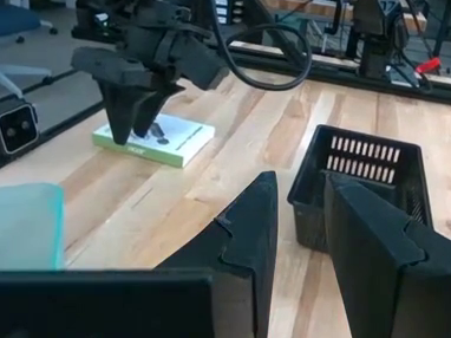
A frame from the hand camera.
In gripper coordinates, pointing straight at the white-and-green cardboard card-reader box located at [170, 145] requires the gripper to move down.
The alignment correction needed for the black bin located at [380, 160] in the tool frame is 107 mm to the right and 128 mm down.
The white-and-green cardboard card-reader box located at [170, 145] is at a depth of 430 mm.
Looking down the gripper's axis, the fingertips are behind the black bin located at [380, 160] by 285 mm.
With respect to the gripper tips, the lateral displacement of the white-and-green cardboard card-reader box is 125 mm to the left.
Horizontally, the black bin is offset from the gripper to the right.
